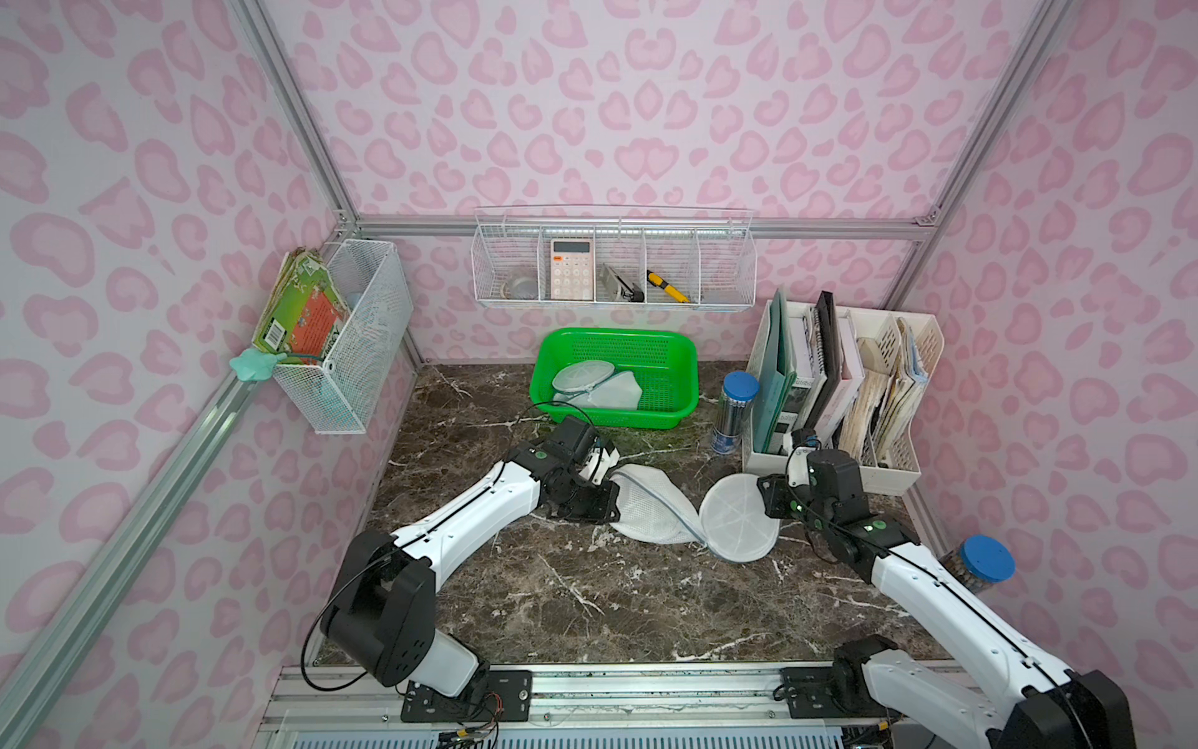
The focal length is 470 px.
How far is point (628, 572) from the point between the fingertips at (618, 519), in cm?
12.6
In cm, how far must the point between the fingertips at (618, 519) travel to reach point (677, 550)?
16.2
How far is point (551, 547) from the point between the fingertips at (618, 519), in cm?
17.4
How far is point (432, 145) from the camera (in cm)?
86.5
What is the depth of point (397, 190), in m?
0.923
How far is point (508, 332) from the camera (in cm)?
120.4
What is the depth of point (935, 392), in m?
1.018
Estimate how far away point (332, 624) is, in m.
0.453
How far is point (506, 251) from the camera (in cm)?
99.0
